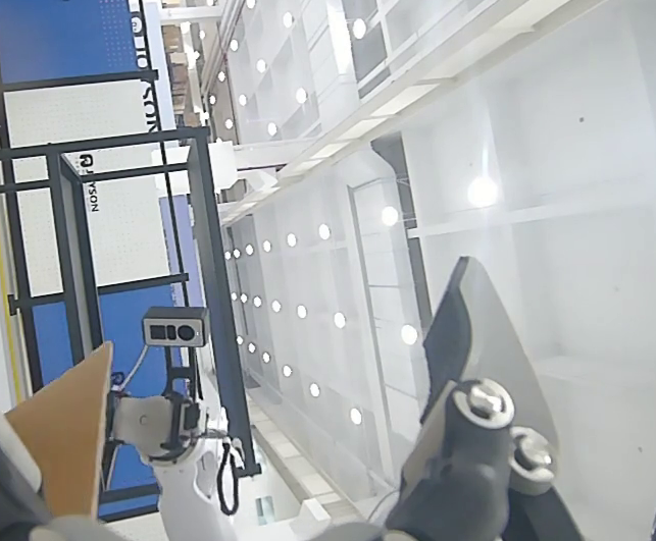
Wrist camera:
Operator: Which is closest to the camera between pixel (131, 354) and pixel (81, 252)?
Robot: pixel (81, 252)
Operator: what depth is pixel (192, 8) at
(in metres) Roughly is fine. Just the number.
Robot: 5.0
Operator: How far into the scene is pixel (397, 304), counting from the camera in metres? Roughly is fine. Just the number.
Robot: 6.1
Operator: how far away is pixel (182, 339) from the camera in this shot
(in metres) Roughly is fine. Just the number.
Robot: 0.5
Operator: Looking at this photo, what's the depth of pixel (214, 72) in metres? Roughly is fine. Just the number.
Robot: 5.6
Operator: I want to know how far pixel (255, 115) is from the camera. (in metres) Roughly is fine. Just the number.
Robot: 6.0
